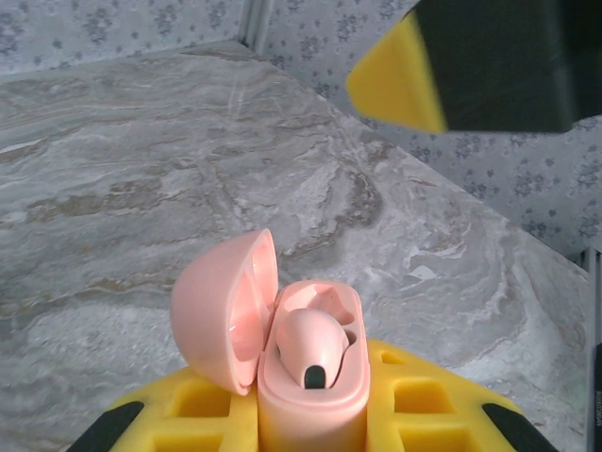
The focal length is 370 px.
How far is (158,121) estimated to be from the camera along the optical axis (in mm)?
463

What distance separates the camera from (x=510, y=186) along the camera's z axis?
0.62 m

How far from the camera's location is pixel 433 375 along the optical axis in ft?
0.23

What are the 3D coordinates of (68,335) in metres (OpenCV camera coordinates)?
(-0.167, 0.079, 0.266)

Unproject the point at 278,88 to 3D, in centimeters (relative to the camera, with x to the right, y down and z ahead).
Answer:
(-3.7, -23.2, 62.2)

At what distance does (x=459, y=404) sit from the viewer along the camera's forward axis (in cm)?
6.1

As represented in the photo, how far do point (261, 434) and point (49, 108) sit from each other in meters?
0.48

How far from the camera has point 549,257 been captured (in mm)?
530

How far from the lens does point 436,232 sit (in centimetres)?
48.6

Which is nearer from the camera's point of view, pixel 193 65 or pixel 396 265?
pixel 396 265

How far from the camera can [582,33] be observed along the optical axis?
96 millimetres

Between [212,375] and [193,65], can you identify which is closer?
[212,375]

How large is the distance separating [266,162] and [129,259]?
21.5 centimetres

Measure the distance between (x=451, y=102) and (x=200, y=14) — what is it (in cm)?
66.5

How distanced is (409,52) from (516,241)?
517 mm

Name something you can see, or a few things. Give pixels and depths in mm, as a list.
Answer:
- table (112, 169): 386 mm
- lid (221, 320): 58 mm
- pink charging case (315, 391): 61 mm

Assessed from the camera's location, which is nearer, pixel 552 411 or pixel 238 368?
pixel 238 368

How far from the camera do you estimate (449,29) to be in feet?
0.33
